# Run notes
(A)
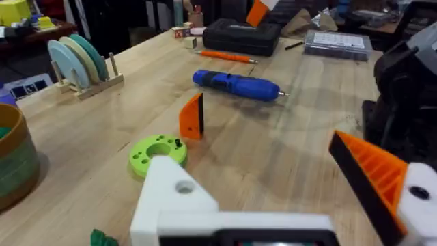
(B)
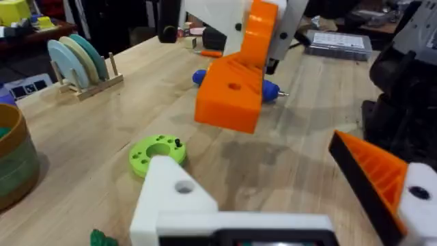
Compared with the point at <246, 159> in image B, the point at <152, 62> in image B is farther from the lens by 33cm.
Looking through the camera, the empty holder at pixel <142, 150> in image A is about 39cm away.
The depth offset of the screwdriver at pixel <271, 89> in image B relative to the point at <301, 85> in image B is -9cm.
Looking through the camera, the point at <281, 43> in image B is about 25cm away.
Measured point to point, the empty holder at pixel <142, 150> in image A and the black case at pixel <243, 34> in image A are 53cm apart.
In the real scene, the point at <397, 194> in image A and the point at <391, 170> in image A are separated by 2cm, point to point.
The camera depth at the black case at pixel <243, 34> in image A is 77cm.
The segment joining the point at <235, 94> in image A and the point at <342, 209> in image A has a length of 32cm.
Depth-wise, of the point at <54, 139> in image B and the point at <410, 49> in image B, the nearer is the point at <410, 49> in image B.
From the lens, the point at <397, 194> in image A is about 14cm away.
